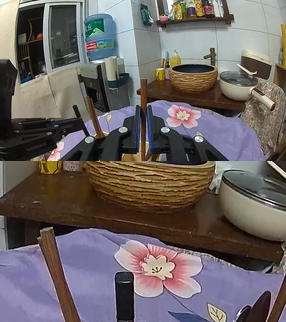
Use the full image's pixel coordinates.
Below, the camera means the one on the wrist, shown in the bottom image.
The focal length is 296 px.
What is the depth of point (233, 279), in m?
0.536
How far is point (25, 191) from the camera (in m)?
0.815
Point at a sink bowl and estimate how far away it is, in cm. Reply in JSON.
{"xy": [152, 176], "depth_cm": 69.6}
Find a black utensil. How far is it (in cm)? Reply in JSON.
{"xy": [125, 302], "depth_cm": 12.3}
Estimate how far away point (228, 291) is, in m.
0.512
